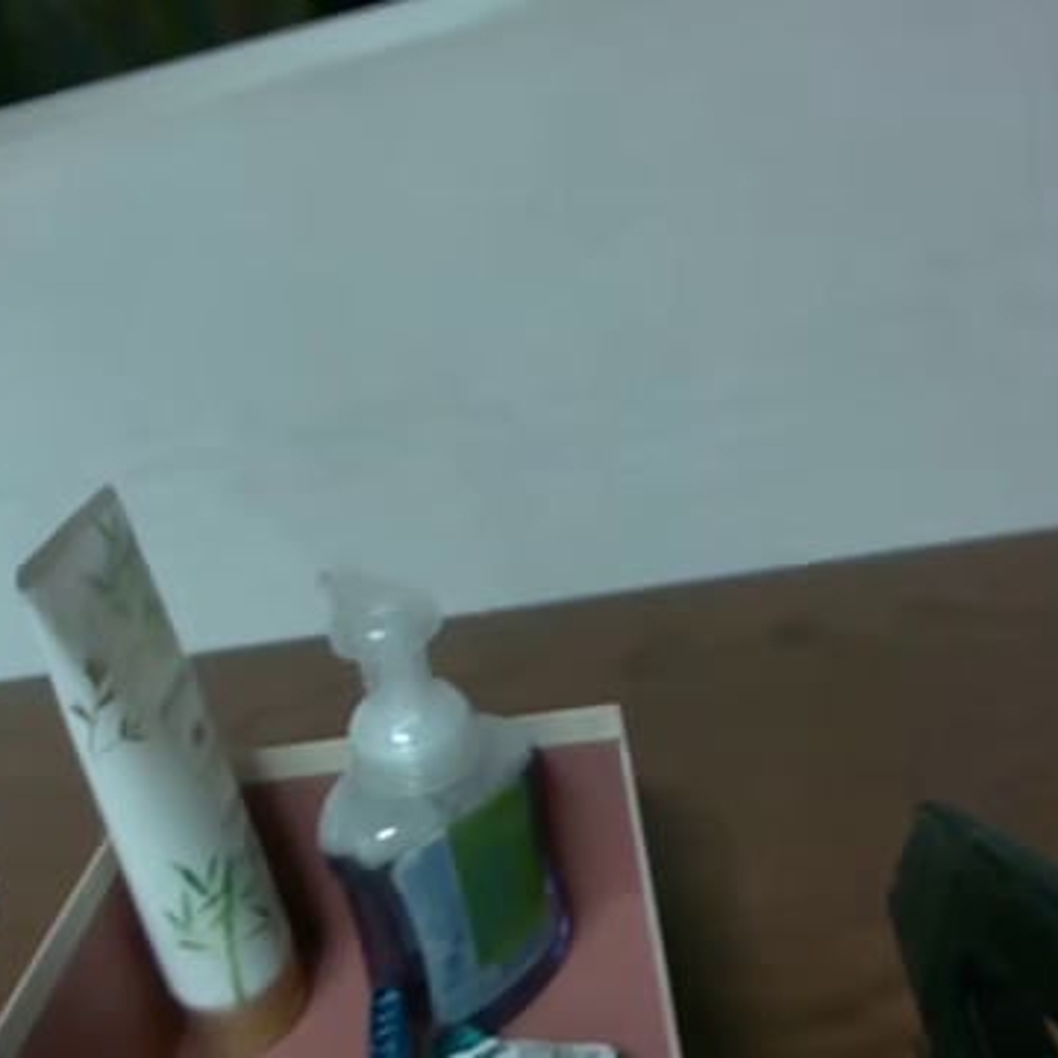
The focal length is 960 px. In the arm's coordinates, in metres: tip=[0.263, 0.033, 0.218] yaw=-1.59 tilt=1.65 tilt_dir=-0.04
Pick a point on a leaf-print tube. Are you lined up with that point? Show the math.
Leaf-print tube: pixel (154, 762)
Where the gripper would land if lowered straight down: below the picture
Gap right in the picture: about -0.112 m
Gap up in the picture: about 0.181 m
Picture right, in the arm's axes = (cos(yaw), sin(yaw)) = (cos(-1.59), sin(-1.59)) = (-0.019, -1.000)
Picture up, in the arm's axes = (-sin(yaw), cos(yaw)) = (1.000, -0.019)
Move = gap right * picture right + gap up * picture up = -0.112 * (-0.019, -1.000) + 0.181 * (1.000, -0.019) = (0.183, 0.109) m
Goal = tip + move = (0.263, 0.033) + (0.183, 0.109) = (0.446, 0.142) m
Length of the move = sqrt(0.183^2 + 0.109^2) = 0.213 m
Lined up (within 0.02 m)? 0.213 >= 0.02, so no
